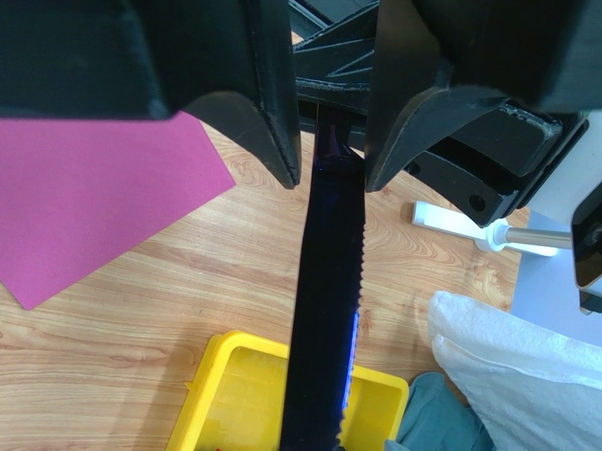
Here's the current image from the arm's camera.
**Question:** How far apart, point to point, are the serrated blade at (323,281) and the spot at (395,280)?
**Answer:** Estimated: 43.4 cm.

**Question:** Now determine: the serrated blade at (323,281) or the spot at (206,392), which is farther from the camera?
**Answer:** It would be the spot at (206,392).

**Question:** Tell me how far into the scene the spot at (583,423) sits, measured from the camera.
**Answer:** Close to 38.3 cm.

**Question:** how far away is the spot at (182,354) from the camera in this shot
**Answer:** 39.1 cm.

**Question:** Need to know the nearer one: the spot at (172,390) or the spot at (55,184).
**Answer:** That's the spot at (55,184).

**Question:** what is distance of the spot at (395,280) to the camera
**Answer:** I'd say 53.3 cm.

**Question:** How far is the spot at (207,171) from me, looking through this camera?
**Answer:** 39.9 cm, roughly.

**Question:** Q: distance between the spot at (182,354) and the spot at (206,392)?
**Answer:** I get 6.4 cm.

